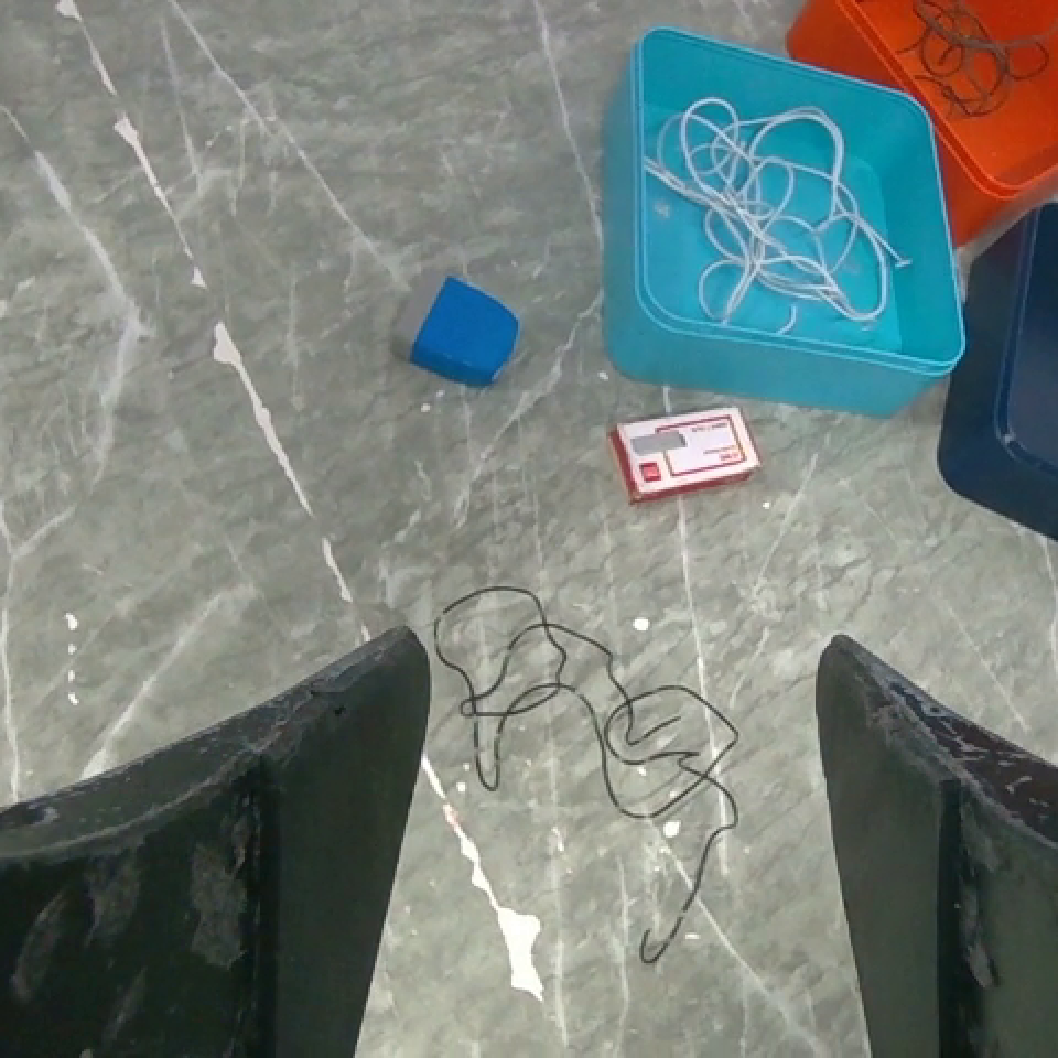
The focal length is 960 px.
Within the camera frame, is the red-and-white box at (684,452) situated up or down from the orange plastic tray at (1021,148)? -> down
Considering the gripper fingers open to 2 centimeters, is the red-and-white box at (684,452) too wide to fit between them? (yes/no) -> yes
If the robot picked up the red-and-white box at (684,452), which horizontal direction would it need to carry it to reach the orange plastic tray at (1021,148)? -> right
